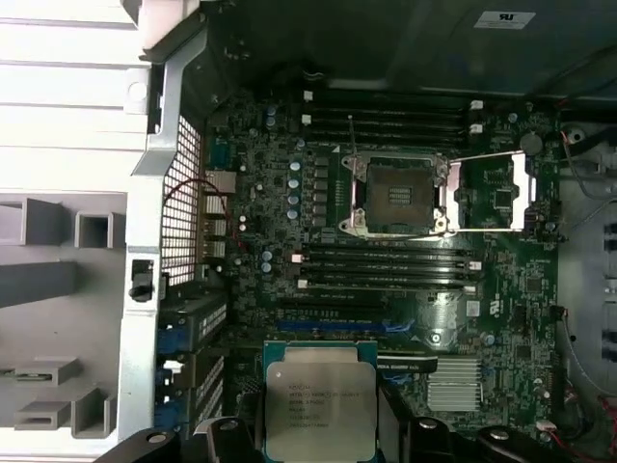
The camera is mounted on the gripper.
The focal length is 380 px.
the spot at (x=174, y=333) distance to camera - 20.8 cm.
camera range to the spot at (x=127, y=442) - 9.5 cm.
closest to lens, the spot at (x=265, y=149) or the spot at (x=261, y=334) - The spot at (x=261, y=334).
